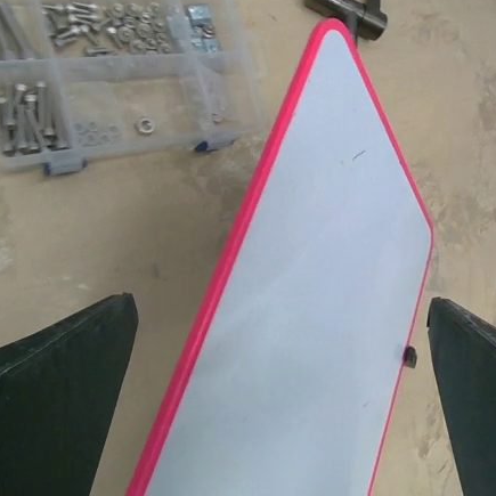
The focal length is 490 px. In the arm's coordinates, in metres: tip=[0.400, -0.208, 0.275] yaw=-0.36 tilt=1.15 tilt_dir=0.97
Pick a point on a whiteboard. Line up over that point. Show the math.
Whiteboard: pixel (268, 428)
Spot straight below the gripper: (207, 318)
Error right in the image ≈ 0.054 m
Error up in the image ≈ -0.053 m
Image right, in the arm's axes = (cos(yaw), sin(yaw)) = (cos(-0.36), sin(-0.36)) = (0.936, -0.352)
Image up, in the arm's axes = (-sin(yaw), cos(yaw)) = (0.352, 0.936)
Move = error right * image right + error up * image up = 0.054 * (0.936, -0.352) + (-0.053) * (0.352, 0.936) = (0.032, -0.069) m
Target = tip + move = (0.400, -0.208) + (0.032, -0.069) = (0.432, -0.277) m
Distance to move = sqrt(0.032^2 + (-0.069)^2) = 0.076 m
Lined up to begin with (within 0.02 m)? 0.076 >= 0.02, so no
